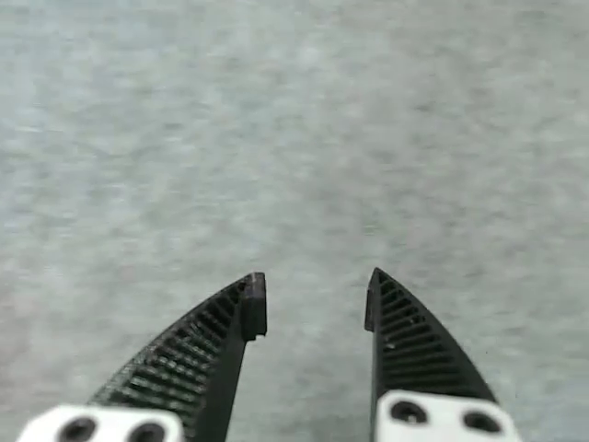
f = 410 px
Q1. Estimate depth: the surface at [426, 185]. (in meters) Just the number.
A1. 0.222

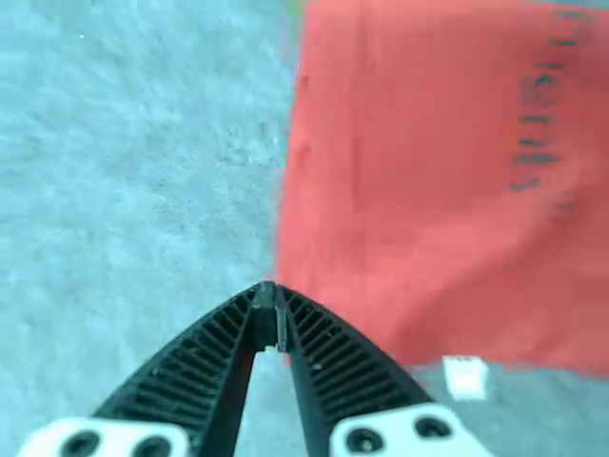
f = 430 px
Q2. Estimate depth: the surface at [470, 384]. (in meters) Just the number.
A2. 0.202

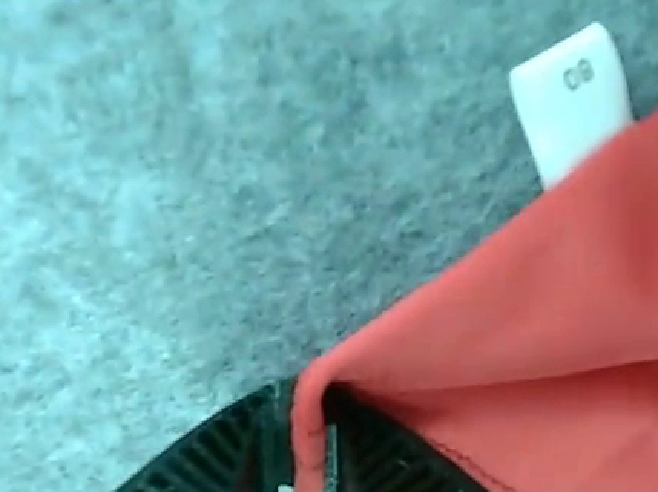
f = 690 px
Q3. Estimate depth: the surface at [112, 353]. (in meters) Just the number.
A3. 0.114

